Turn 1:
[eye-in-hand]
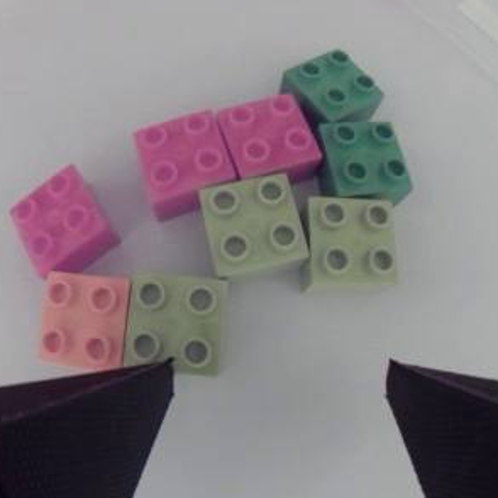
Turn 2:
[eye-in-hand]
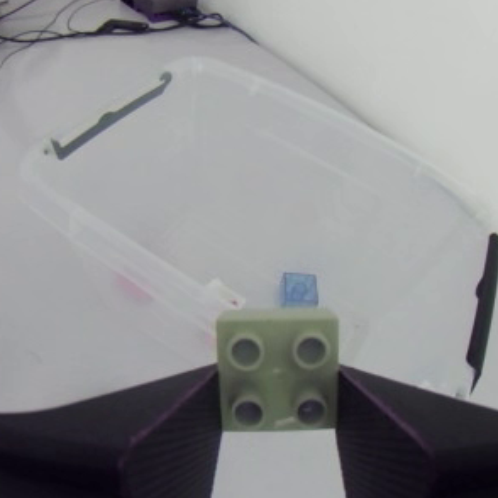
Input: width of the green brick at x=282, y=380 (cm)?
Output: 3.0
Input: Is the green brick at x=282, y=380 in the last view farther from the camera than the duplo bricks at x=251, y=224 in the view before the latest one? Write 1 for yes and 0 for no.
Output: 0
